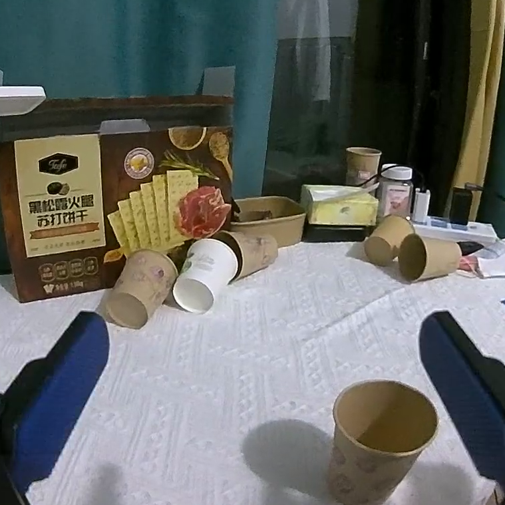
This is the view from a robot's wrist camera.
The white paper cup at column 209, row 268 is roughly 6 cm across.
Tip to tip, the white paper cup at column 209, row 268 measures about 10 cm.
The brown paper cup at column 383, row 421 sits 27 cm from the camera.
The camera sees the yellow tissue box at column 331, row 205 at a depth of 70 cm.
